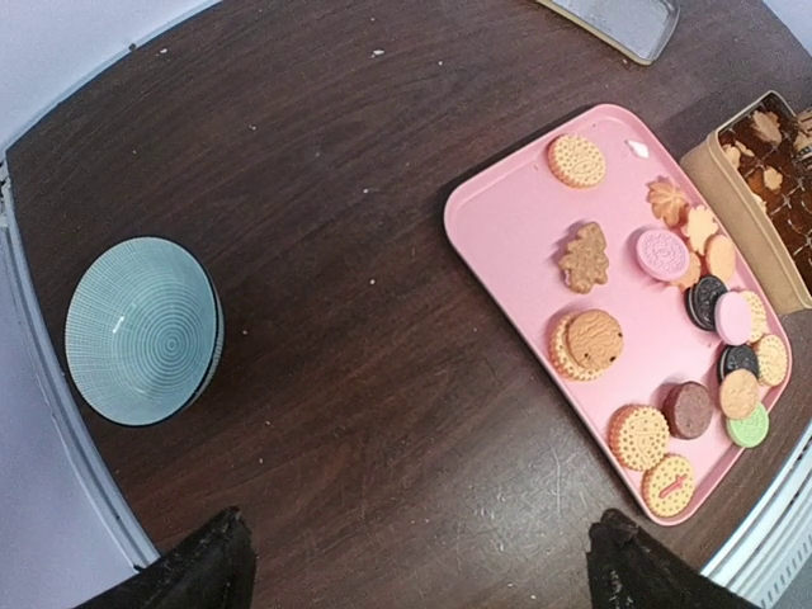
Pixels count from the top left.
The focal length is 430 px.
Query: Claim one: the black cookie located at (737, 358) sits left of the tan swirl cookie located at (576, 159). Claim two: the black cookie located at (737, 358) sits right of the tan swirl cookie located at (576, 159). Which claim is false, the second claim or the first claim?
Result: the first claim
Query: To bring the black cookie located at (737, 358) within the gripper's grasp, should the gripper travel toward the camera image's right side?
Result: yes
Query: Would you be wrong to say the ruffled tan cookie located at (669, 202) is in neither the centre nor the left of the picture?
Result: no
